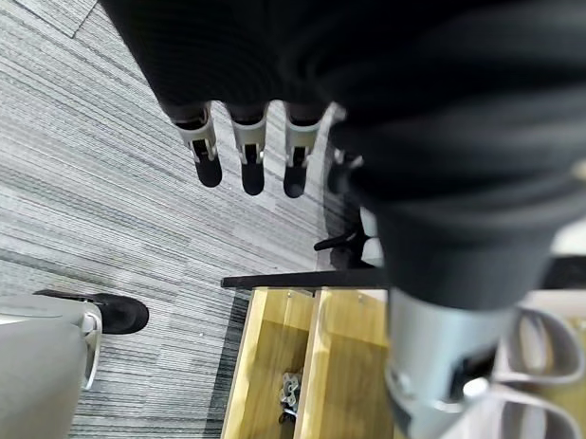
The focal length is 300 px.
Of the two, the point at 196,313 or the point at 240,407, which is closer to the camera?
the point at 240,407

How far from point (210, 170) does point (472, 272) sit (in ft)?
0.495

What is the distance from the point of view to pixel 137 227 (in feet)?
1.879

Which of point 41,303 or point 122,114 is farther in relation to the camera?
point 122,114

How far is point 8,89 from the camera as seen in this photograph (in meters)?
0.490

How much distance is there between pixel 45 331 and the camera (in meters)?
0.166

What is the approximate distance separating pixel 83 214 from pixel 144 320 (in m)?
0.215

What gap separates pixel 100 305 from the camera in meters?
0.475

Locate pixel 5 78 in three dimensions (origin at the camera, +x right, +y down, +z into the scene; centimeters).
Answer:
(-46.4, -22.8, 49.0)

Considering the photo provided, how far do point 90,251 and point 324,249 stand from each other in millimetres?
564

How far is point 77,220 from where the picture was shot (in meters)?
0.517

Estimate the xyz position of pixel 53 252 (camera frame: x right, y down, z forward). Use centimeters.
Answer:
(-39.4, 5.5, 48.9)

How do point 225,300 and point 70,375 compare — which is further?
point 225,300

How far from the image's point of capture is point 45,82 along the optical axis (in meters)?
0.523

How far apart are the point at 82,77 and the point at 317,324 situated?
0.602 meters

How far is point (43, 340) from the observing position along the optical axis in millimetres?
157

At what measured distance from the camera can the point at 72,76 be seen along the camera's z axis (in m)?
0.550
